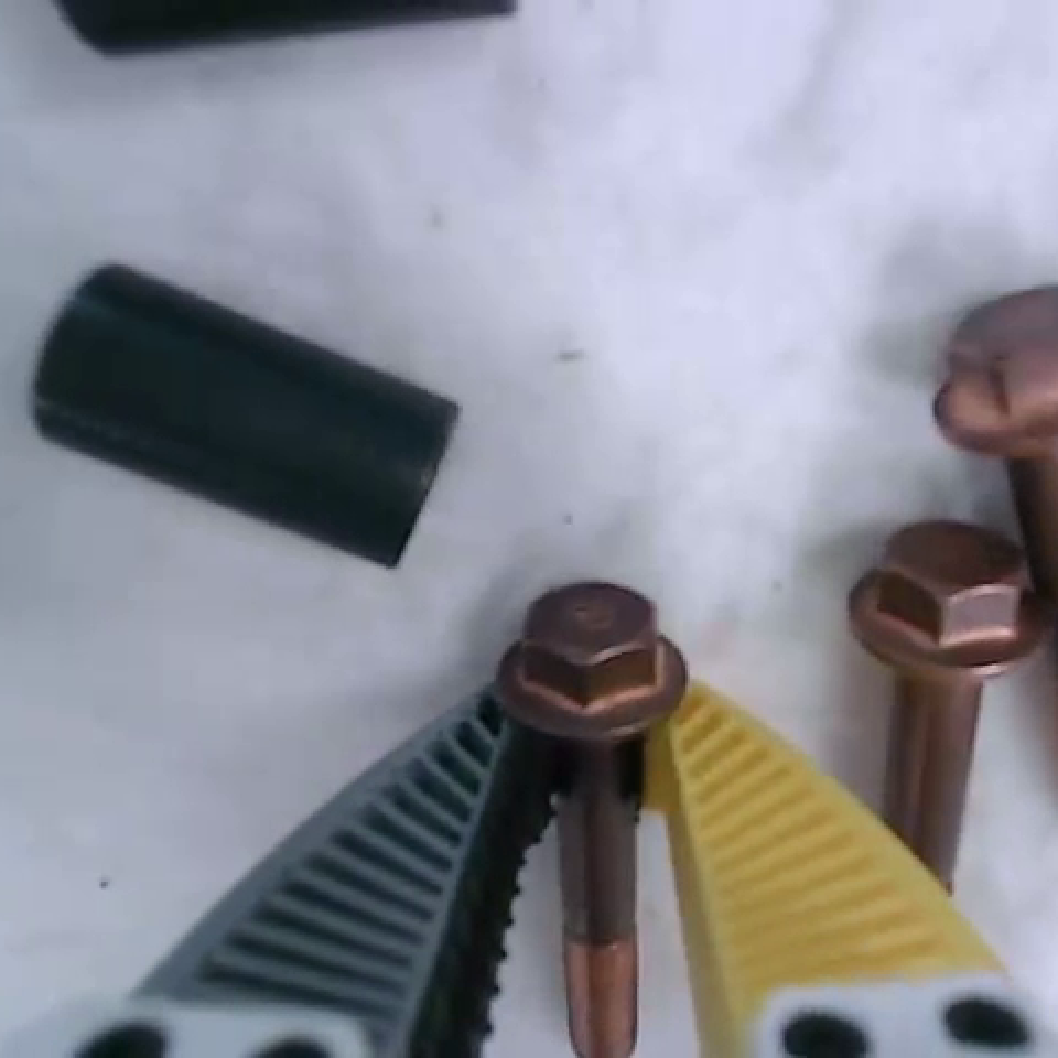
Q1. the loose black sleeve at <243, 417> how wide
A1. Roughly 0.020 m

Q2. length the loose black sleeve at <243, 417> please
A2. Roughly 0.042 m

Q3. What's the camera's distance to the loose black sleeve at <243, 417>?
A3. Roughly 0.106 m

